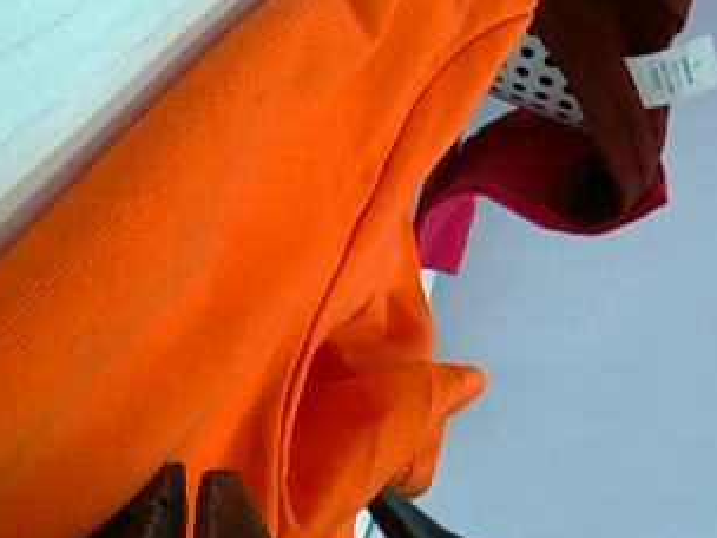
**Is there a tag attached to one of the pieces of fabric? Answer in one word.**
Yes

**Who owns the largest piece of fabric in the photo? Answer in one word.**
Unknown

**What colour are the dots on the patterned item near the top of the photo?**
The dots are black.

**For this image, determine the depth of the orange cloth at 152,279.**
11.2 cm

